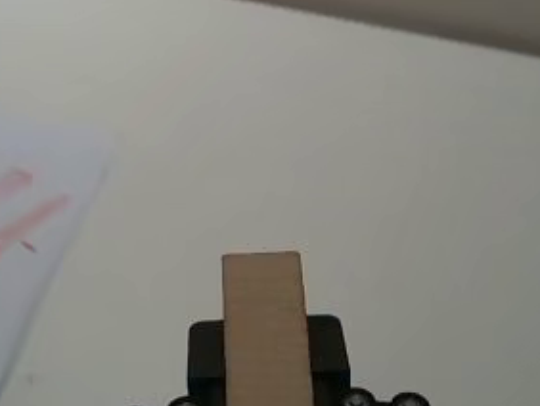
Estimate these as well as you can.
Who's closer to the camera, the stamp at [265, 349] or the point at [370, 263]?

the stamp at [265, 349]

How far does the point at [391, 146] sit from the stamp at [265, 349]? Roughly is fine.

17 cm

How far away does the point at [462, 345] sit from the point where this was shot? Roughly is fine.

25 cm

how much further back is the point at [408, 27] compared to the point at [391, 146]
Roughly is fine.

5 cm

